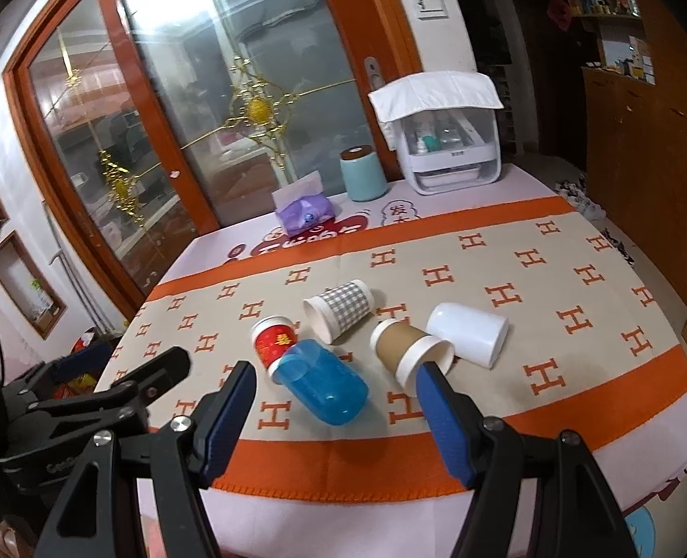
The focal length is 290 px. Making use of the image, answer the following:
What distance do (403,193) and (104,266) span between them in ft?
4.616

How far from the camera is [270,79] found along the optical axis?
67.0 cm

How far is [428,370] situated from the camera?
105 millimetres

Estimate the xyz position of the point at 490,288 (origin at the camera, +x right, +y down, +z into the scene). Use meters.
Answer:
(0.225, 0.013, 0.403)

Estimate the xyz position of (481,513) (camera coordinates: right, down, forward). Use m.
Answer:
(0.032, 0.052, 0.043)

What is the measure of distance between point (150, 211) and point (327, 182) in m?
0.740

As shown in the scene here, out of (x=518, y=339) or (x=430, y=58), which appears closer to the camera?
(x=518, y=339)

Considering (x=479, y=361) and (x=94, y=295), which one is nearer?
(x=479, y=361)

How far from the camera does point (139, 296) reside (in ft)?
4.049

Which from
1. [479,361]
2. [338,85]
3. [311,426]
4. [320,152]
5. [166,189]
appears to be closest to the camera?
[479,361]

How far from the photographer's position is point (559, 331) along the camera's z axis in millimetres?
305

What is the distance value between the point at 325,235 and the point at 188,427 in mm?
622

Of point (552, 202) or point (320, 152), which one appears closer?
point (552, 202)

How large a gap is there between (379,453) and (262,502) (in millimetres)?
148

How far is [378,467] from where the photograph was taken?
0.258 m

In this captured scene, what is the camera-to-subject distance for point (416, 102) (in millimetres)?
531

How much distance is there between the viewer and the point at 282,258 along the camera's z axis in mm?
643

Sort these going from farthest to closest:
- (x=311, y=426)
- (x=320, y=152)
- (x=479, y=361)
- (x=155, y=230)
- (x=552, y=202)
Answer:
1. (x=155, y=230)
2. (x=320, y=152)
3. (x=552, y=202)
4. (x=311, y=426)
5. (x=479, y=361)

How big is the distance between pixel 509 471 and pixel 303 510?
28.1cm

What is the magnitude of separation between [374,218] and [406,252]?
0.174m

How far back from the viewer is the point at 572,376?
253mm

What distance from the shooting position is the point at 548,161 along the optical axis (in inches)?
90.19

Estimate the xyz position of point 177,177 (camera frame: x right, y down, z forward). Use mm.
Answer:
(-557, -348, 826)
